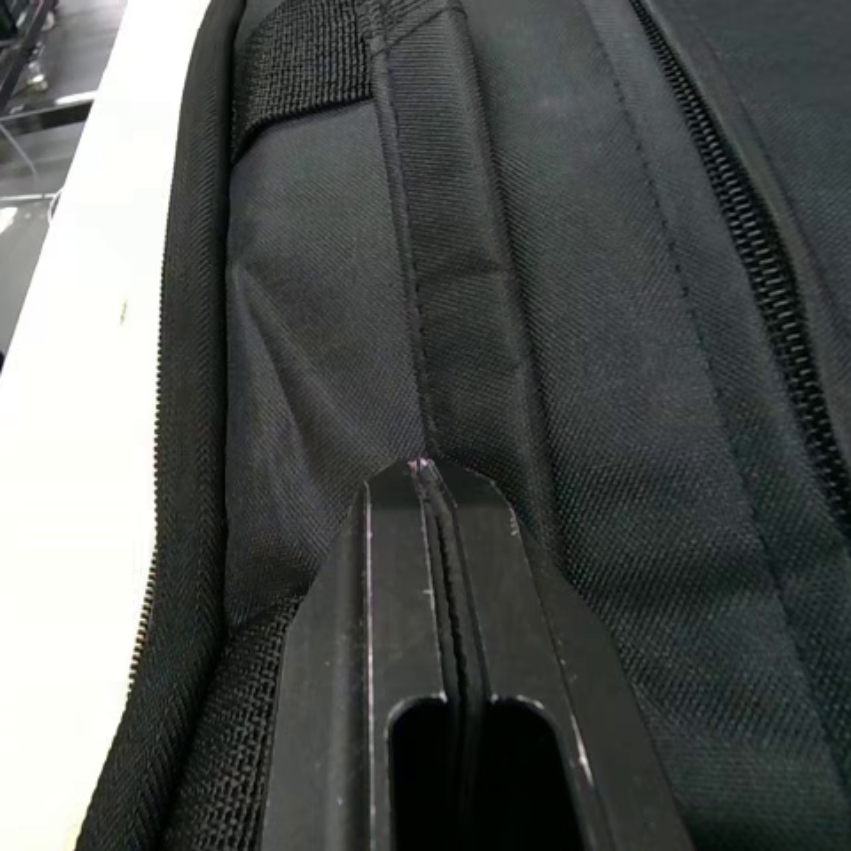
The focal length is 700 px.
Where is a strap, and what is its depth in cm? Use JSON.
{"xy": [302, 62], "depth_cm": 15.0}
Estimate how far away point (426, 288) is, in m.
0.113
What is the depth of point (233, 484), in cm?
11.1
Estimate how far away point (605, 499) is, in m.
0.091
